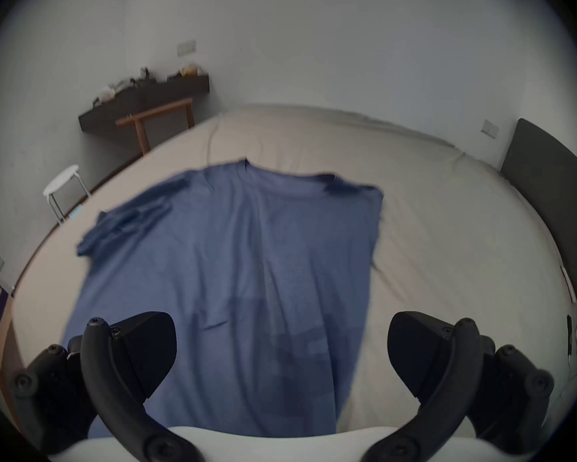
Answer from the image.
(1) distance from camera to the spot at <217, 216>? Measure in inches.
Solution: Depth: 11.4 in.
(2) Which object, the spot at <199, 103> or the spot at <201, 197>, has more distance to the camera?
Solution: The spot at <199, 103> is further away.
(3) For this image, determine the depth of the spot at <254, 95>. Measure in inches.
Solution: Looks like 39.6 in.
